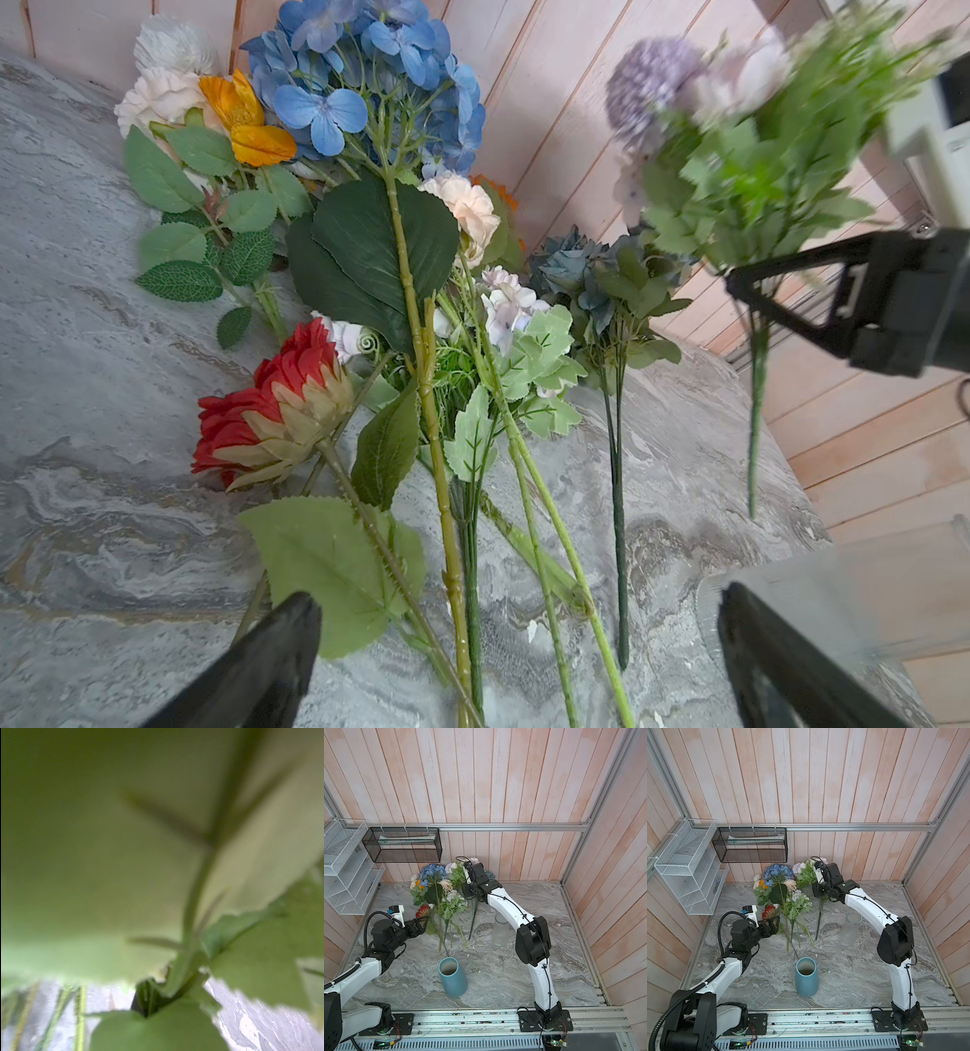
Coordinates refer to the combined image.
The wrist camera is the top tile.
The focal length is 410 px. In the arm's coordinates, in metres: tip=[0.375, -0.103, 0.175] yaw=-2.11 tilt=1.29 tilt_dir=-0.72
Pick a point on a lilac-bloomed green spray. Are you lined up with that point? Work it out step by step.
Lilac-bloomed green spray: pixel (752, 158)
Going straight down, the gripper lands at: (326, 710)
Error right in the image ≈ 0.096 m
Error up in the image ≈ 0.197 m
Image right, in the arm's axes = (cos(yaw), sin(yaw)) = (cos(-2.11), sin(-2.11)) = (-0.513, -0.858)
Image up, in the arm's axes = (-sin(yaw), cos(yaw)) = (0.858, -0.513)
Move = error right × image right + error up × image up = 0.096 × (-0.513, -0.858) + 0.197 × (0.858, -0.513) = (0.120, -0.183) m
Goal = tip + move = (0.375, -0.103) + (0.120, -0.183) = (0.495, -0.286) m
Distance to move = √(0.120² + (-0.183)²) = 0.219 m
Lined up (within 0.02 m)? 0.219 ≥ 0.02, so no
